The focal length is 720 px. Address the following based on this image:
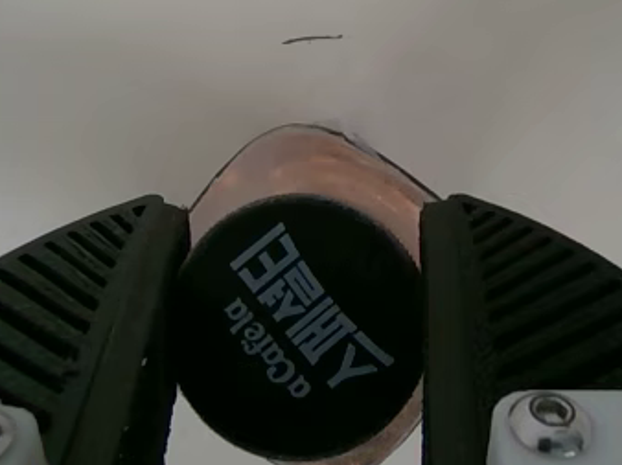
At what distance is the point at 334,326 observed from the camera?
4.32 inches

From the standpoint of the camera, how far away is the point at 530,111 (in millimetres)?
266

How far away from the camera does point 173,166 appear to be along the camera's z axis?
0.276 meters

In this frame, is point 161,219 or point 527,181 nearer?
point 161,219

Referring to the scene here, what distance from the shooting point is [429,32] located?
0.268 m

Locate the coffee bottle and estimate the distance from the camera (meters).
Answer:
(299, 326), 0.110 meters

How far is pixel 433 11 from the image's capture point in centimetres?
26.8

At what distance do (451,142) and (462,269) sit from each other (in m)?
0.172

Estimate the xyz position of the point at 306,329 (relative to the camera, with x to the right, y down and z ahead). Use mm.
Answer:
(-1, 14, 110)

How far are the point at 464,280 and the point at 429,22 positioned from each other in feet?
0.622

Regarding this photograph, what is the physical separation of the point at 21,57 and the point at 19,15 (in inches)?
0.67

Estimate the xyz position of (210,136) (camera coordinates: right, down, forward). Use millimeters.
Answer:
(-38, -37, 275)

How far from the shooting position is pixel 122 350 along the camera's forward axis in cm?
9.1

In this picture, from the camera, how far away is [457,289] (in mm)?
100

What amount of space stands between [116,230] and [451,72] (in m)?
0.184

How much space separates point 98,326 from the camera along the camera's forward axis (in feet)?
0.312

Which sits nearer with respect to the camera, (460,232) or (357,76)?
(460,232)
